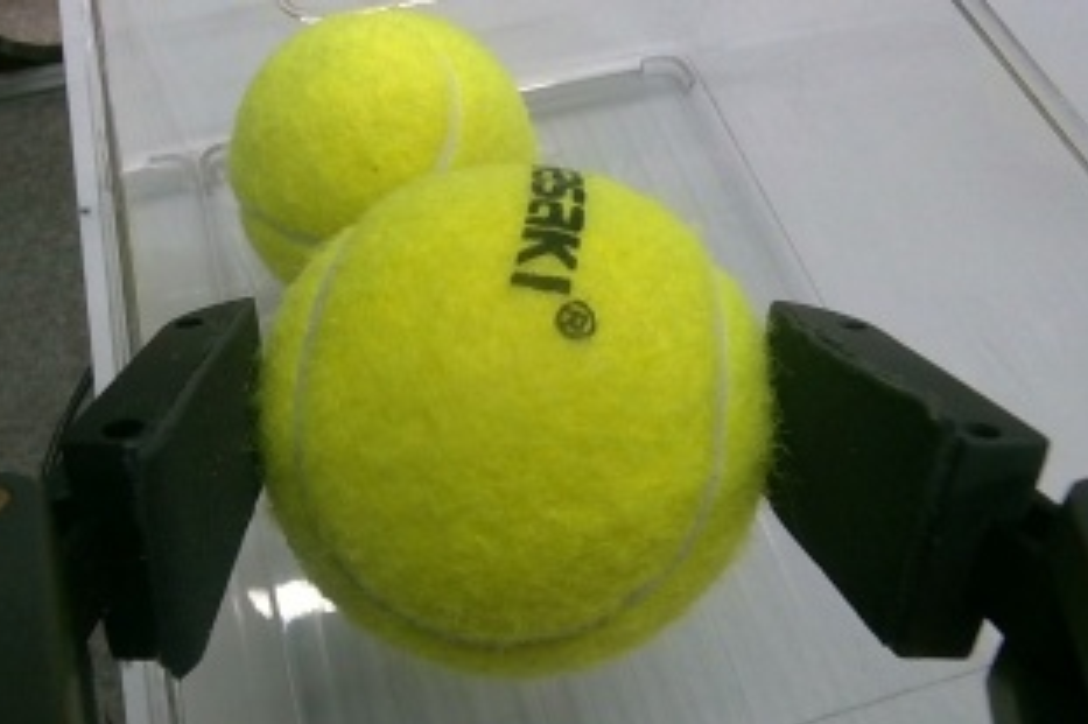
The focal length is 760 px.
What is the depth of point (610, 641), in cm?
9.5
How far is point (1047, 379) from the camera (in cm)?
19.1
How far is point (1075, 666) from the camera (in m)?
0.07
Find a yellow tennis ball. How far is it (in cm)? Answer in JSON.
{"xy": [516, 389], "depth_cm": 8.5}
